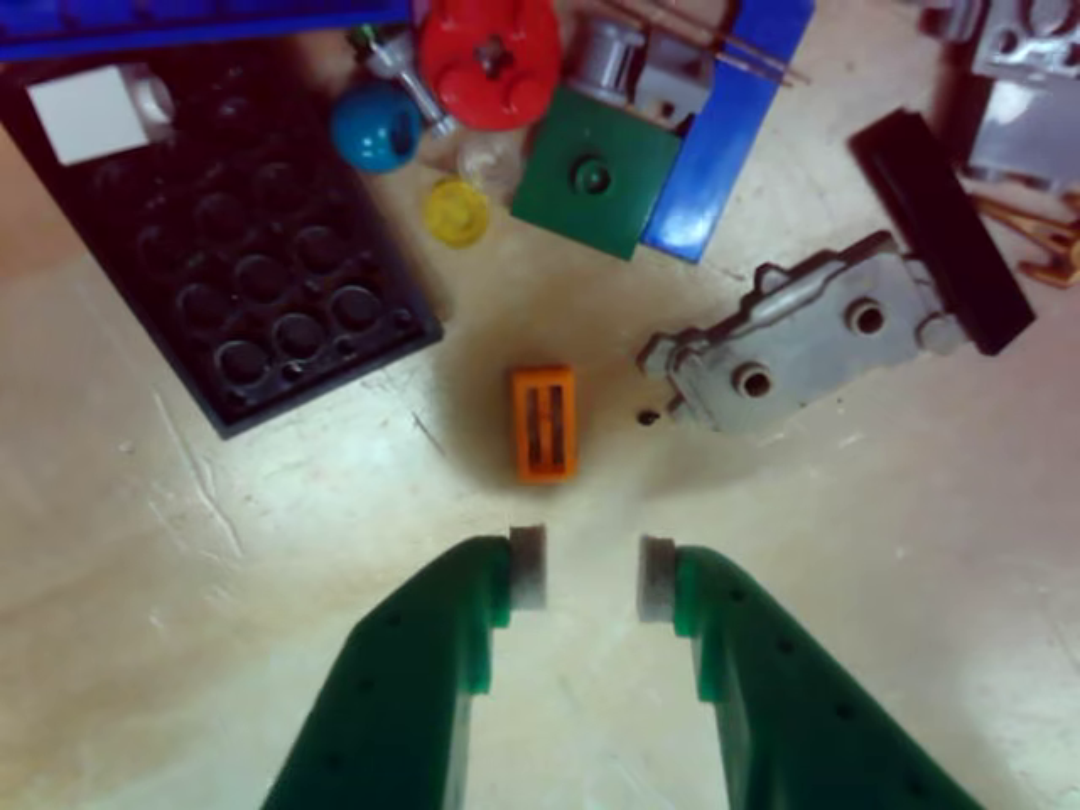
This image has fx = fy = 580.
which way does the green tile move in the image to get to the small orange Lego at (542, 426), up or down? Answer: down
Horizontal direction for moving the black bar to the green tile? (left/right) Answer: left
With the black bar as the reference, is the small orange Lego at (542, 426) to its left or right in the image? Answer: left
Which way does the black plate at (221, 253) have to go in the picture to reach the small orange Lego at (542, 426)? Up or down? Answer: down
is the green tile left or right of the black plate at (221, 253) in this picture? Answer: right
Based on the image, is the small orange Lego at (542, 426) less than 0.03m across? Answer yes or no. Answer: yes
